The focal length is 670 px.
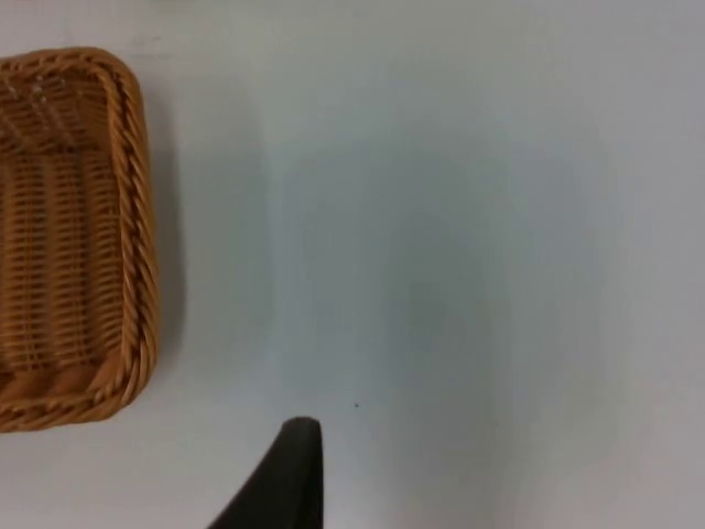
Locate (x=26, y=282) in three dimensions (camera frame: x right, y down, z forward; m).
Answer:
(-0.177, -0.001, 0.371)

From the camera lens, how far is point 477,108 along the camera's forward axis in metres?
0.41

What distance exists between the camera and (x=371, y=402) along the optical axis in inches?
14.17

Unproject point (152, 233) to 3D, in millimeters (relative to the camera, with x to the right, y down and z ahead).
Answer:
(-98, -25, 332)

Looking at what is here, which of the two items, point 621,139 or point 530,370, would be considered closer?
point 530,370

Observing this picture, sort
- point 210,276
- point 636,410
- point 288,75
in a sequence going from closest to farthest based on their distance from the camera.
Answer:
point 636,410
point 210,276
point 288,75

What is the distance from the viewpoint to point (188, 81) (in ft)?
1.38

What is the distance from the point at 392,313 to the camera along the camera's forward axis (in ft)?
1.22

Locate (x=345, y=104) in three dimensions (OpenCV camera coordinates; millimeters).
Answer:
(-4, -110, 411)

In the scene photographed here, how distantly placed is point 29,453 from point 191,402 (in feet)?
0.29

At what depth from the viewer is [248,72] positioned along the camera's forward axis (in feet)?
1.38

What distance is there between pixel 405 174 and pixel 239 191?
99 mm

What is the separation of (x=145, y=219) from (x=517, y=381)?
209 mm

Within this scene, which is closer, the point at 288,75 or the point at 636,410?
the point at 636,410

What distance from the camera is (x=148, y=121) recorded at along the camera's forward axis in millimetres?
414

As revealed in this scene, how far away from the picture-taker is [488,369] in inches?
14.25

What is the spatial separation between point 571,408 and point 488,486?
0.06m

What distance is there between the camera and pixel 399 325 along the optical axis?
0.37m

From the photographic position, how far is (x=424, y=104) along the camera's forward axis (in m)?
0.41

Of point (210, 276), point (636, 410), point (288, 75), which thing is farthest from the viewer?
point (288, 75)

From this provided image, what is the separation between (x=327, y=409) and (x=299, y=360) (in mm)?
31

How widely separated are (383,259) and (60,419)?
0.18 m

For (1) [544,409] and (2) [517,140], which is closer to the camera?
(1) [544,409]
